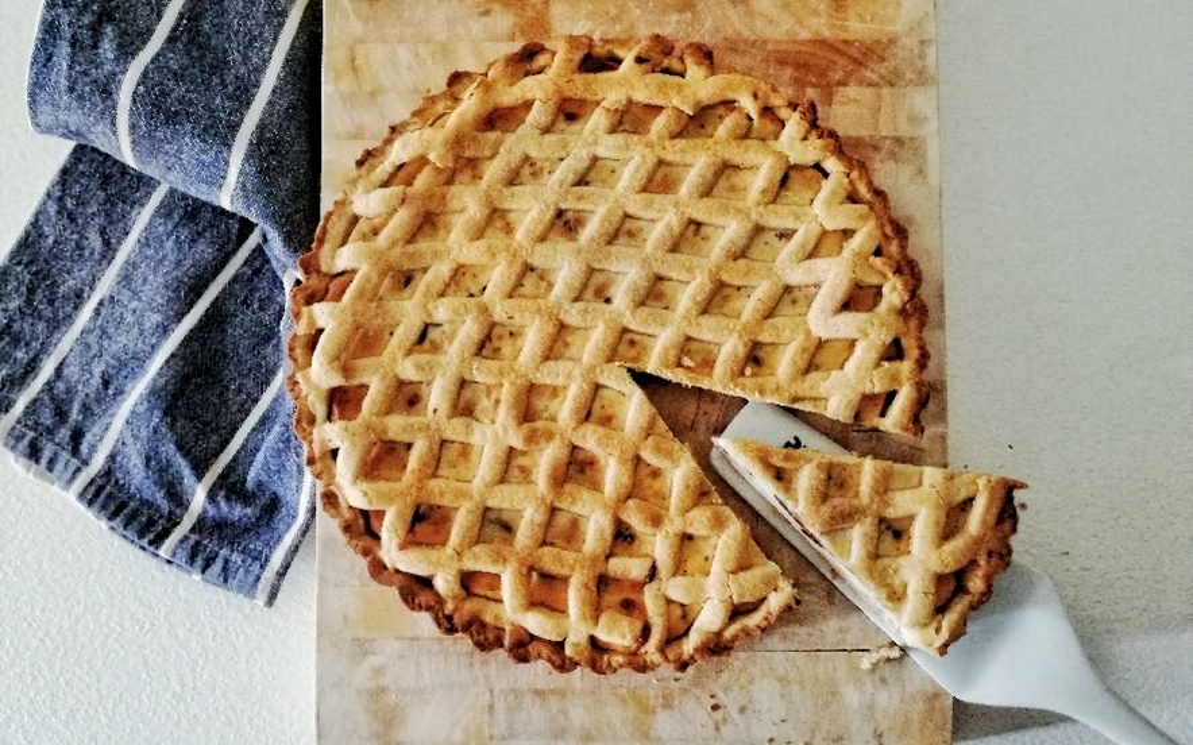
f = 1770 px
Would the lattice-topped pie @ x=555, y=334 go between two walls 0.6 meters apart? yes
